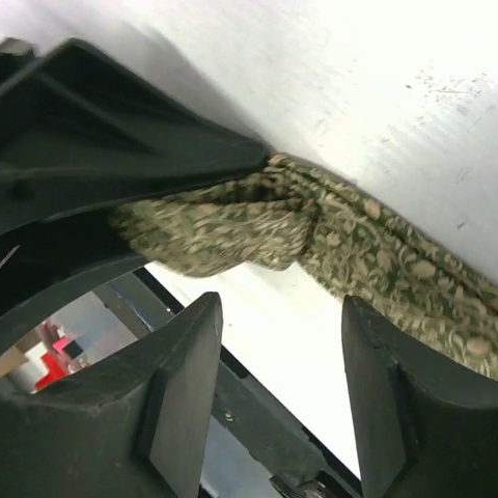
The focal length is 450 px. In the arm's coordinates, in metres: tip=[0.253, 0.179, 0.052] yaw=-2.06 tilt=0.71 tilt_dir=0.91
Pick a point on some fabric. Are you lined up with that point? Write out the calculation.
Fabric: pixel (278, 218)
Where the gripper would land if lowered straight down: (336, 252)
Error right in the picture: about -0.018 m
Error up in the picture: about 0.013 m
Picture right, in the arm's axes = (cos(yaw), sin(yaw)) = (cos(-2.06), sin(-2.06)) = (-0.470, -0.883)
Picture up, in the arm's axes = (-sin(yaw), cos(yaw)) = (0.883, -0.470)
Move = error right * picture right + error up * picture up = -0.018 * (-0.470, -0.883) + 0.013 * (0.883, -0.470) = (0.020, 0.010) m
Target = tip + move = (0.253, 0.179) + (0.020, 0.010) = (0.273, 0.189) m
Distance to move = sqrt(0.020^2 + 0.010^2) = 0.022 m
Lined up (within 0.02 m)? 0.022 >= 0.02, so no
